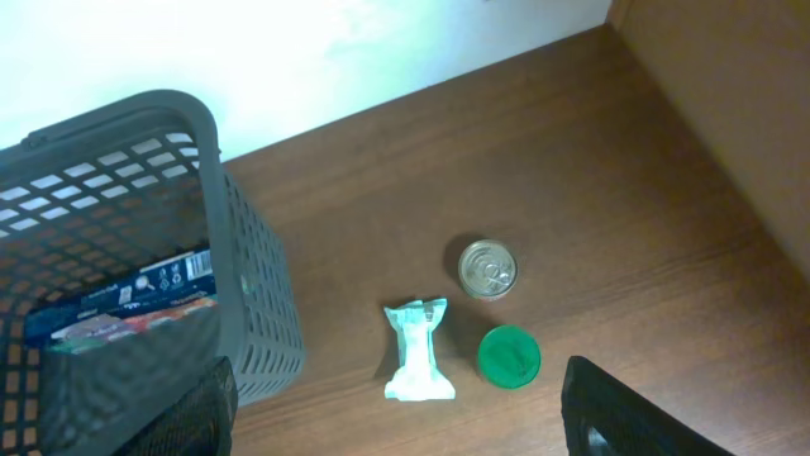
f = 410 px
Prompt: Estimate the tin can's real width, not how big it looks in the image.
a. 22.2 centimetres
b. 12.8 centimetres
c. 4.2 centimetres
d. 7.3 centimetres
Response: d. 7.3 centimetres

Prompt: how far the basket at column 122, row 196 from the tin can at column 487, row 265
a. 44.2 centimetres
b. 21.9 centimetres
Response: a. 44.2 centimetres

